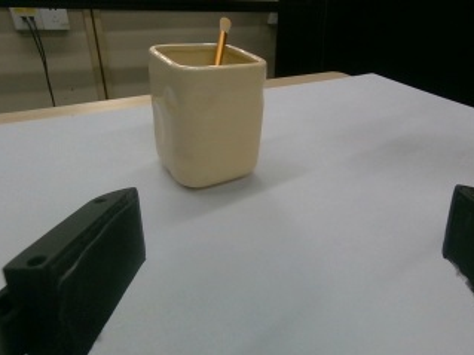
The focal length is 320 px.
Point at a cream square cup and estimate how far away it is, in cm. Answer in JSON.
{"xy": [204, 112], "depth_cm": 24.8}
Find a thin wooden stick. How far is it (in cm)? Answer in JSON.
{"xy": [222, 40], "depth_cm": 30.2}
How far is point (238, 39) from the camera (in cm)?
172.0
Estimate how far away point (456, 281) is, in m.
0.228
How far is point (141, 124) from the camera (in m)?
0.398
